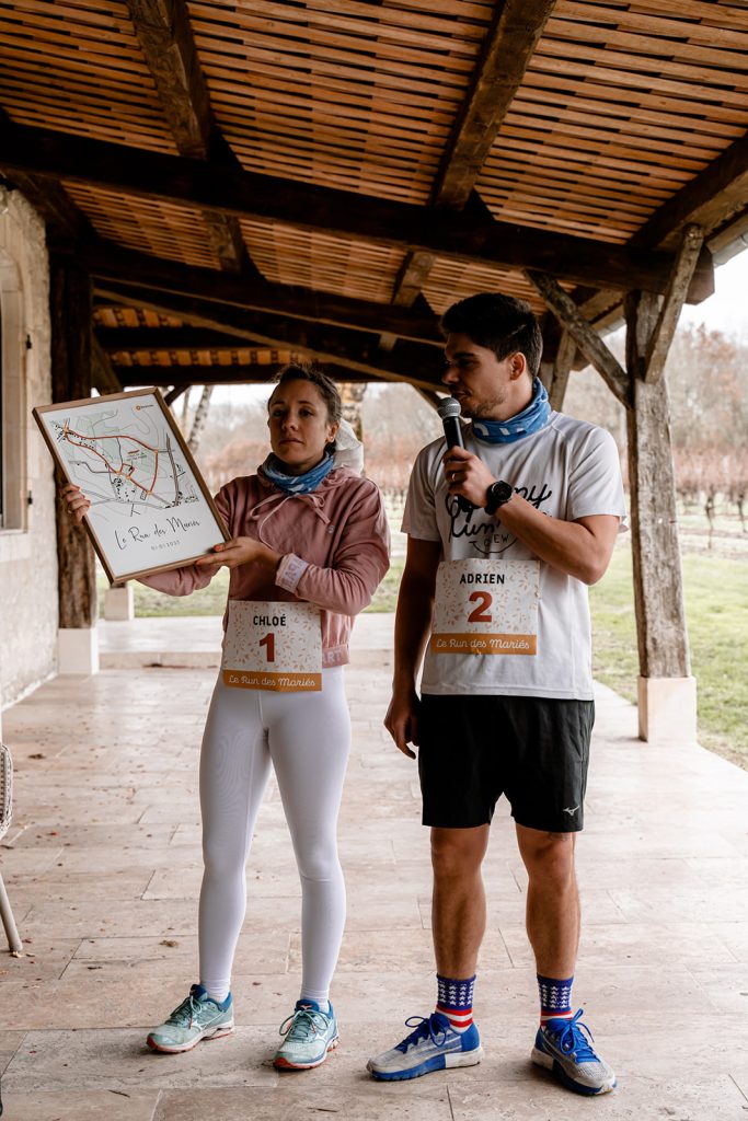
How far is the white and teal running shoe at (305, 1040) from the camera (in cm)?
235.7
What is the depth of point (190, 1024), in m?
2.439
